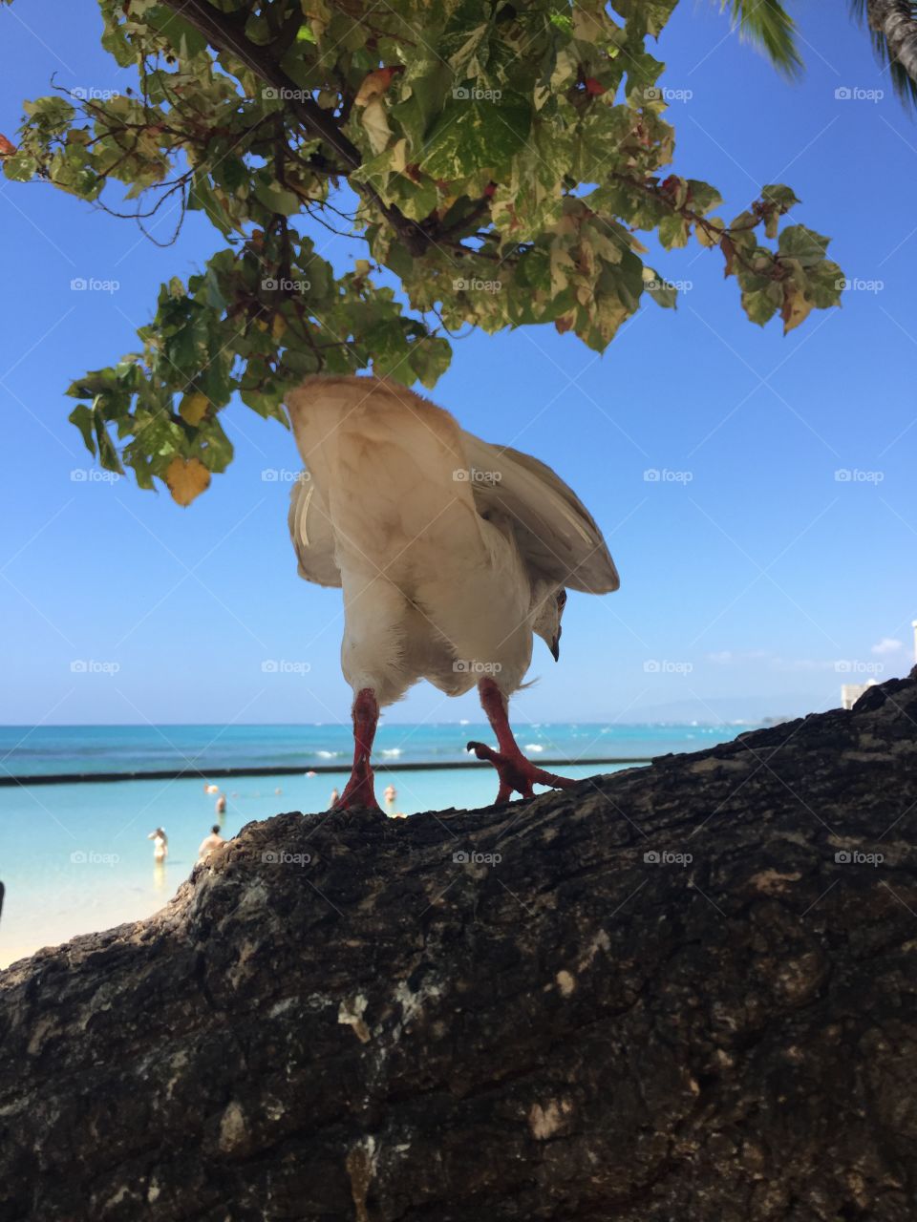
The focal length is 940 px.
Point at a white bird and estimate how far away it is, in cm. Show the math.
Location: (433, 557)
Endpoints: (352, 376), (532, 790)
Size in the image = √((532 - 352)² + (790 - 376)²) = 451 px
Real size ≈ 19.0 cm
Distance from the camera = focal length × real size / size in the image = 940 × 19.0 / 451 = 39.6 cm
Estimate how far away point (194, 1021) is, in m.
0.207
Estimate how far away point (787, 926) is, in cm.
19.1
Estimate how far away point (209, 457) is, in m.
0.332
